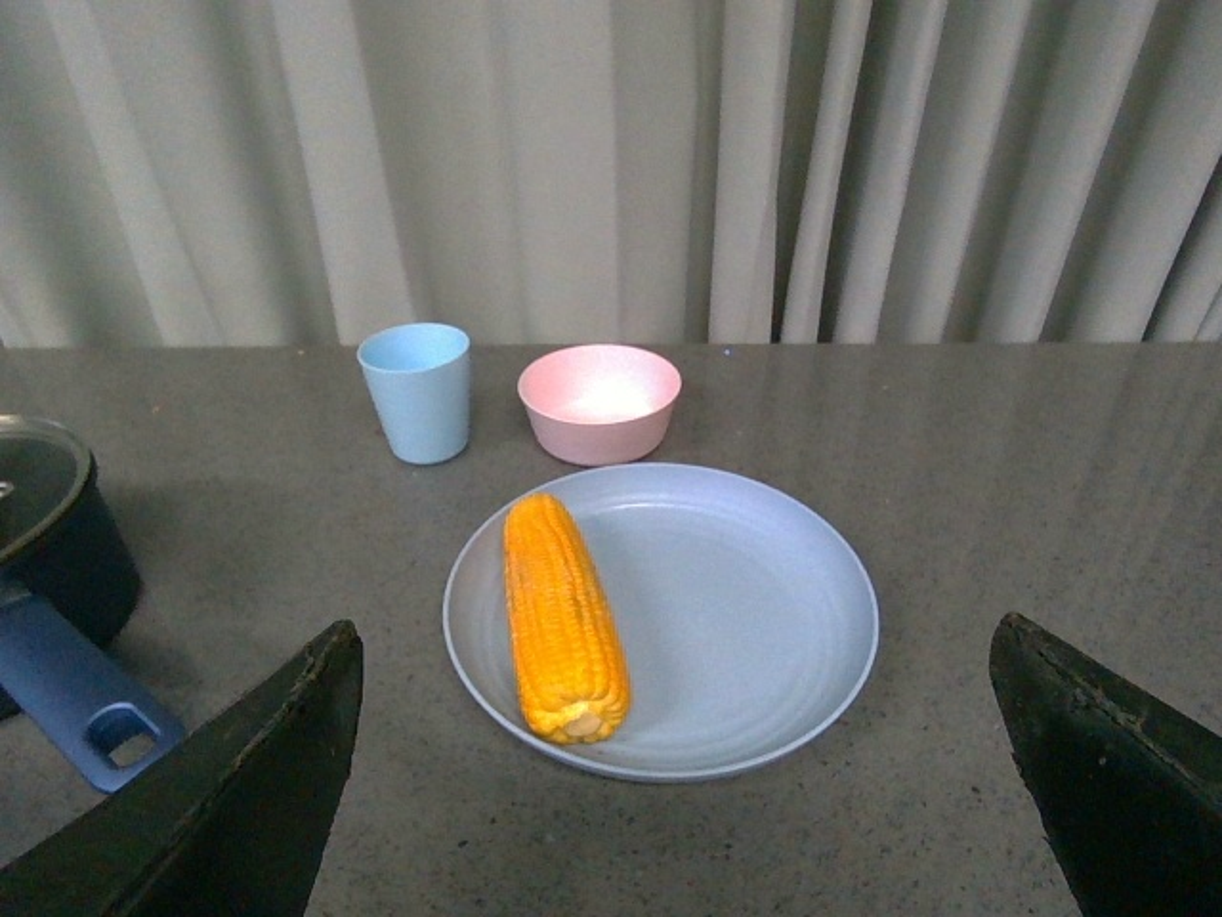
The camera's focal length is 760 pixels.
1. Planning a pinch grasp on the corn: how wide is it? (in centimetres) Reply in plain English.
4.9 cm
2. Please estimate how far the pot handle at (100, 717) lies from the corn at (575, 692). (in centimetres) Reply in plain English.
It's about 17.5 cm.
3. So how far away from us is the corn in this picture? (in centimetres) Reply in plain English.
The camera is 32.9 cm from the corn.
